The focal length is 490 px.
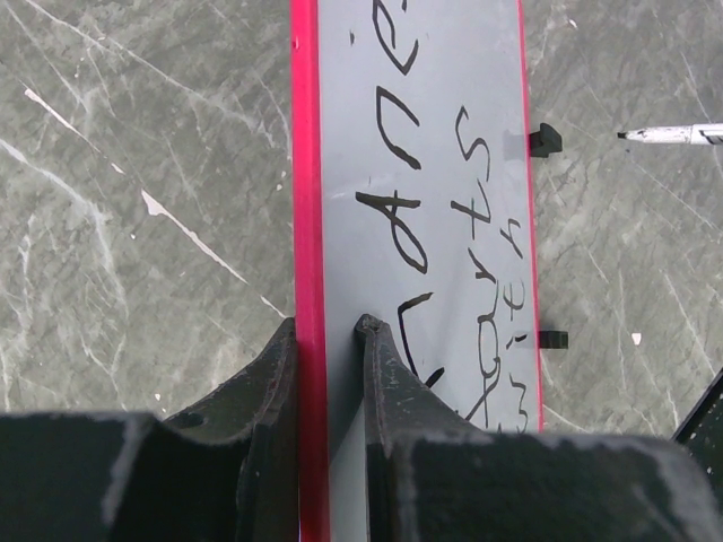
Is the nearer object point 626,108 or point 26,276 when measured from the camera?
point 26,276

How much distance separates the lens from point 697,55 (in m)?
0.42

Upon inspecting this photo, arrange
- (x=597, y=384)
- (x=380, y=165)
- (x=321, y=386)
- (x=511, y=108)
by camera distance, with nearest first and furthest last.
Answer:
1. (x=321, y=386)
2. (x=380, y=165)
3. (x=511, y=108)
4. (x=597, y=384)

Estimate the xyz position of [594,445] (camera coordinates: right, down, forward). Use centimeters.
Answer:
(1.6, 1.2, 3.4)

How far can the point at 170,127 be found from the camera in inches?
14.14

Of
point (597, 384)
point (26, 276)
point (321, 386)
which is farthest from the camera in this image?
point (597, 384)

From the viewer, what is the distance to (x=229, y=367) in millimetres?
350

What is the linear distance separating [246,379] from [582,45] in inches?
16.76

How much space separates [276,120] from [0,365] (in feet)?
0.85

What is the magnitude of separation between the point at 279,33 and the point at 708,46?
366 mm

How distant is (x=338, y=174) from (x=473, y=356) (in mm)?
127

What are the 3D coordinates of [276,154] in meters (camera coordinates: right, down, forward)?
(-0.064, -0.088, 0.367)

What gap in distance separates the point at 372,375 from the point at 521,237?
252 mm

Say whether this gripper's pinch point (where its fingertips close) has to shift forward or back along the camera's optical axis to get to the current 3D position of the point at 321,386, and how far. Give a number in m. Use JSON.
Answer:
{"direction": "back", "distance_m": 0.026}

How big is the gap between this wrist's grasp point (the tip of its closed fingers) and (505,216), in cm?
17.4

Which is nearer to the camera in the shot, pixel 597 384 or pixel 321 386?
pixel 321 386

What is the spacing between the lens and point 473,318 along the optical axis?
22.9cm

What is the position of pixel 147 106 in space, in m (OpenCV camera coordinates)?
(-0.158, -0.121, 0.358)

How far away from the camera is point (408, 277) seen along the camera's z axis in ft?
0.56

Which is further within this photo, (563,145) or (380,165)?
(563,145)

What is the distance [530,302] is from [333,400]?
9.57 inches

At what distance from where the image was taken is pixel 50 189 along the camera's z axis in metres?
0.35

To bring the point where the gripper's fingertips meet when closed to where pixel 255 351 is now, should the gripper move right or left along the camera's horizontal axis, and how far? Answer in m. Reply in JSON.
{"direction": "left", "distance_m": 0.070}

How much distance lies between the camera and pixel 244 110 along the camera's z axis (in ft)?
1.20

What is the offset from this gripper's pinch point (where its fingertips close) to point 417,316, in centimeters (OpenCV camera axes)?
(2.7, -0.2, 2.6)

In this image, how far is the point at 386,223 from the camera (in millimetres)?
159

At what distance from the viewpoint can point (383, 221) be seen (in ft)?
0.52
